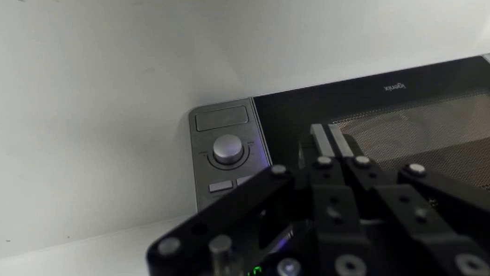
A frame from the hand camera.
Query: With respect to the round knob @ (x=228, y=151), what is the relative position of the rectangular button @ (x=217, y=186) along the camera's left/right, up/down and forward/back axes? Measure in cm. No need to be exact. Count right and up and forward as positive.
Result: (-1, -3, -1)
Query: Assess: is the round knob too wide for a finger spread of 7 centimeters?
Result: no
